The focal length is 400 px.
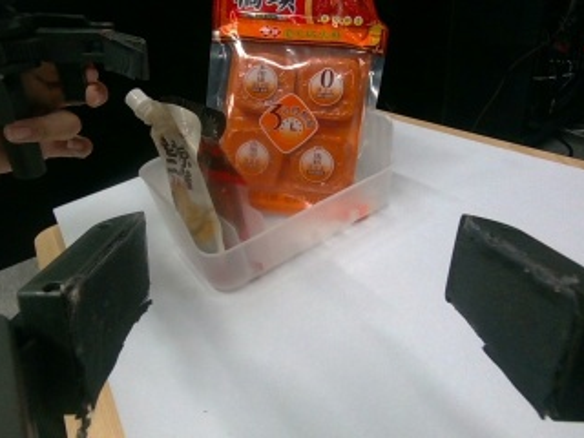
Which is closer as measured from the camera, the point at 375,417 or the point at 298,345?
the point at 375,417

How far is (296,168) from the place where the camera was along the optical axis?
42.2 centimetres

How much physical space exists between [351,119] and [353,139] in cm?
2.1

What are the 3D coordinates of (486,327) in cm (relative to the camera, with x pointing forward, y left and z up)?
(8.4, -3.9, -2.2)

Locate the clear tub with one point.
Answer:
[274, 239]

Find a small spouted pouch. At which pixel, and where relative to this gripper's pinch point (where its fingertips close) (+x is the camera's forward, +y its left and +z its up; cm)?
(183, 172), offset (20.7, 8.9, 4.5)

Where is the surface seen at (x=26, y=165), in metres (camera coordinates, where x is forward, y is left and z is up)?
(0.281, 0.200, 0.041)

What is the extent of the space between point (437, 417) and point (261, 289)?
167mm

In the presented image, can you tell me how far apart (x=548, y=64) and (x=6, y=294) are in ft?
7.481

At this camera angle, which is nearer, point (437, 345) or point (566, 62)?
point (437, 345)

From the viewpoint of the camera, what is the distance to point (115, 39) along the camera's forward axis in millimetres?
243

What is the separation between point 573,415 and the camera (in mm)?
68

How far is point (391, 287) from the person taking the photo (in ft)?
1.109

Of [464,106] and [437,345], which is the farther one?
[464,106]

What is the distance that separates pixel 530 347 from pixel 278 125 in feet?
1.209

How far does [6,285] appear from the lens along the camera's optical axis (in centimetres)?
137.1

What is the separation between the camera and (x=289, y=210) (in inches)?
17.13

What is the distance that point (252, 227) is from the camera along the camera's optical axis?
1.128 feet

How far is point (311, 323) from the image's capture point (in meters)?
0.314
